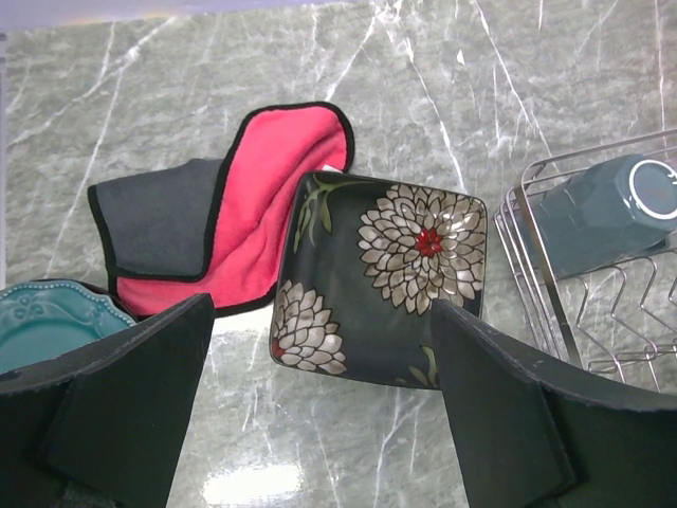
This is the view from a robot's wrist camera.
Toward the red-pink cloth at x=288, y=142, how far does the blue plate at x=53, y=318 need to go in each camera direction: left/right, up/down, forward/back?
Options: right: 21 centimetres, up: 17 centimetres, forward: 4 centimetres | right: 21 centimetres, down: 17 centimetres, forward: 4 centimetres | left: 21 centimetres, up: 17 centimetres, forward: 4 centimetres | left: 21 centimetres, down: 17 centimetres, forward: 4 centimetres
right: 21 centimetres, up: 17 centimetres, forward: 4 centimetres
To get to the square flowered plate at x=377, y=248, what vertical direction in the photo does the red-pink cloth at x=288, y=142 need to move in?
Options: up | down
down
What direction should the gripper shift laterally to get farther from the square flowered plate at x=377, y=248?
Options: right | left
left
